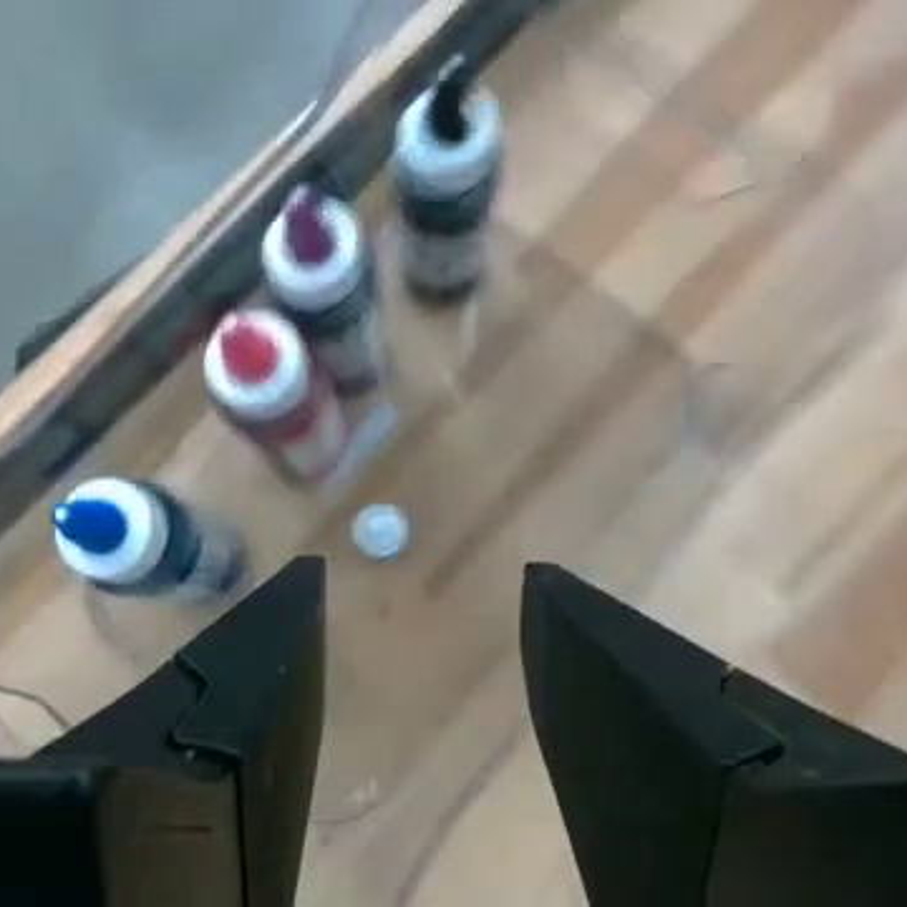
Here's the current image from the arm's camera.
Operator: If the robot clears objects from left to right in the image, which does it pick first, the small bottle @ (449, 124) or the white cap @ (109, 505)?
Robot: the white cap
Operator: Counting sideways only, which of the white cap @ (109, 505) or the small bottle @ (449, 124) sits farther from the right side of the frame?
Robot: the white cap
